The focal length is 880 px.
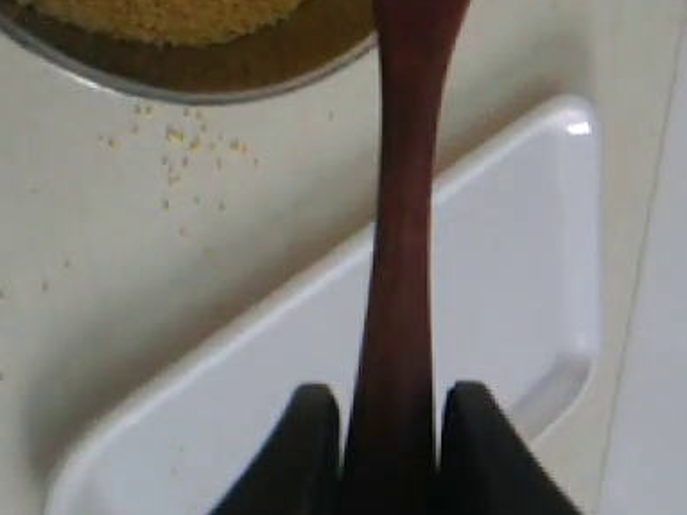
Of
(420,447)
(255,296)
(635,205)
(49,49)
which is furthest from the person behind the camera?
(635,205)

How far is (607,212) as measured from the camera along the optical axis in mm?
427

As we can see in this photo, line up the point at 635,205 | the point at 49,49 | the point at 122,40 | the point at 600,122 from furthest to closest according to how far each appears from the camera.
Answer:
the point at 635,205 → the point at 600,122 → the point at 122,40 → the point at 49,49

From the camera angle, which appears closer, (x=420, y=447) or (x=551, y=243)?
(x=420, y=447)

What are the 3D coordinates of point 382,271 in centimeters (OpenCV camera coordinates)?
(0.5, 0.2, 10.6)

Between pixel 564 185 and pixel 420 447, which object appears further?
pixel 564 185

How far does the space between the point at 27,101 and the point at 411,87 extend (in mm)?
139

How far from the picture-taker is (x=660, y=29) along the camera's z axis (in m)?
0.391

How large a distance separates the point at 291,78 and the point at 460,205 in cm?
17.2

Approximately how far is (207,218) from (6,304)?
0.061m

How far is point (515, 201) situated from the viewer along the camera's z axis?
0.371 metres

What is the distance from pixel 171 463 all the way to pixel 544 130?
19.1 cm

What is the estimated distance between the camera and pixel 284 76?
18.5cm

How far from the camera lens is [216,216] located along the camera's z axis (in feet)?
0.892

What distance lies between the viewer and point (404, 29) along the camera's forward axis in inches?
4.40

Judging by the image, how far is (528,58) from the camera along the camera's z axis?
338 millimetres

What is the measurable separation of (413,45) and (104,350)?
7.18 inches

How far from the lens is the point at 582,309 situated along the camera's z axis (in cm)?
44.1

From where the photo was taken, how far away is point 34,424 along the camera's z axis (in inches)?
10.31

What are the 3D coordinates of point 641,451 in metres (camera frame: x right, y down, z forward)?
(0.179, 0.116, 0.529)

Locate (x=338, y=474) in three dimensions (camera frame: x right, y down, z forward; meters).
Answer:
(-0.001, 0.024, 0.099)

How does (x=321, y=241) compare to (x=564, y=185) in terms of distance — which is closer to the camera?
(x=321, y=241)

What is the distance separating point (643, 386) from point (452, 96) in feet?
0.881
